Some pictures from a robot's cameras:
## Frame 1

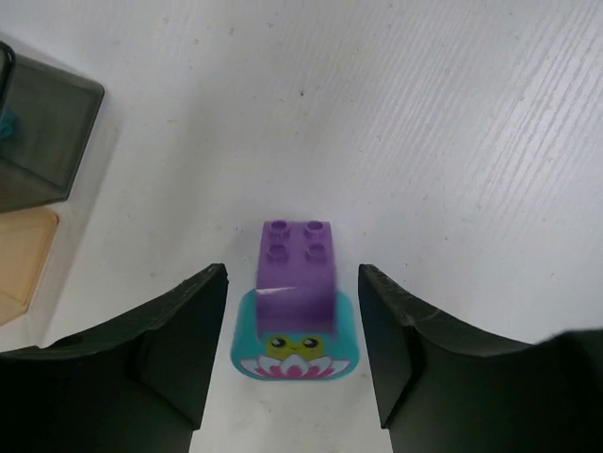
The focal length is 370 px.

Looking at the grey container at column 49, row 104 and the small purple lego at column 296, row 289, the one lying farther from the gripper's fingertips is the grey container.
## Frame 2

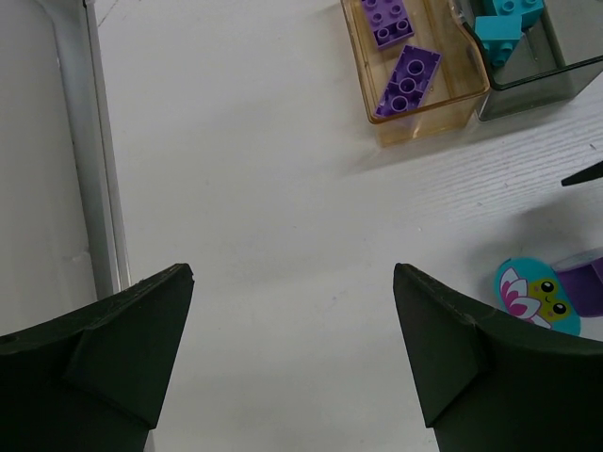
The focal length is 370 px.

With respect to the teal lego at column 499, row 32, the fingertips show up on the left side of the frame.
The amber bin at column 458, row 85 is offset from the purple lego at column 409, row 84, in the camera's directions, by 3.9 cm to the right, 0.2 cm down and 0.4 cm back.
